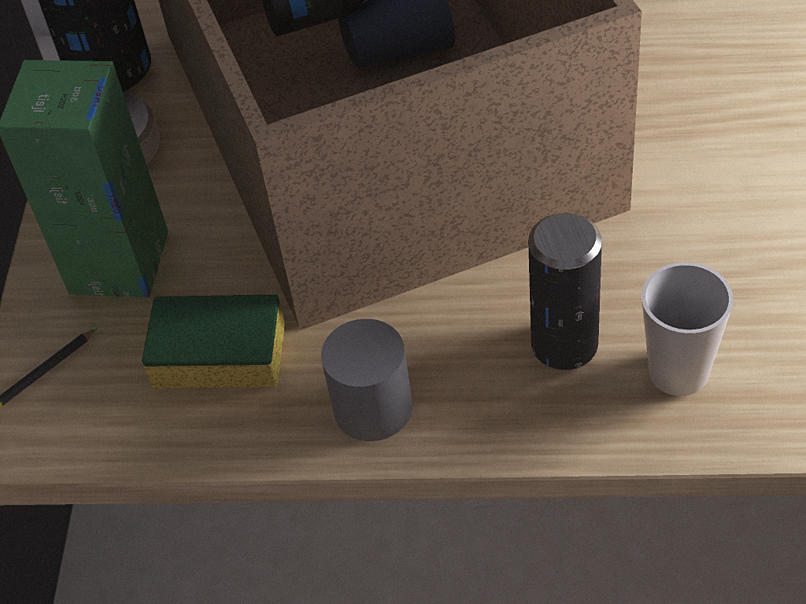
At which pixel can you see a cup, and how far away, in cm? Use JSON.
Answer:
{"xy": [684, 308], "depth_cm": 110.3}

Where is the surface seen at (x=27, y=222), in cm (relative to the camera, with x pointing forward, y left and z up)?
(128.4, 33.4, 7.1)

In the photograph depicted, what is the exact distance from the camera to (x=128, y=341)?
1191mm

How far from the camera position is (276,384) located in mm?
1148

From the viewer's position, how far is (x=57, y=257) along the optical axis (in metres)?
1.188

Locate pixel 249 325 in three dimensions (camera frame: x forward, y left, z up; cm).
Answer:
(114.3, 12.1, -1.9)

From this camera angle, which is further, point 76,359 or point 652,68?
point 652,68

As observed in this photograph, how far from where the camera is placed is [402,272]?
1.178 metres

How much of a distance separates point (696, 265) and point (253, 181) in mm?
341

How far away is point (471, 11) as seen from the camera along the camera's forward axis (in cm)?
140.1

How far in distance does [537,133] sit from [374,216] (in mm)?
141

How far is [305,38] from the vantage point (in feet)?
4.584

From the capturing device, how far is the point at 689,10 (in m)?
1.379

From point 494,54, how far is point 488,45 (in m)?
0.332

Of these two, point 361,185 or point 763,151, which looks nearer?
point 361,185

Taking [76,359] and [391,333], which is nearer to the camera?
[391,333]

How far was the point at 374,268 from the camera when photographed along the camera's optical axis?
45.69 inches

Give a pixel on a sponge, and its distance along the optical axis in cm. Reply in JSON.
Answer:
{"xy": [214, 341], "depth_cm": 113.6}

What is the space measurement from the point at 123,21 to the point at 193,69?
0.091 metres
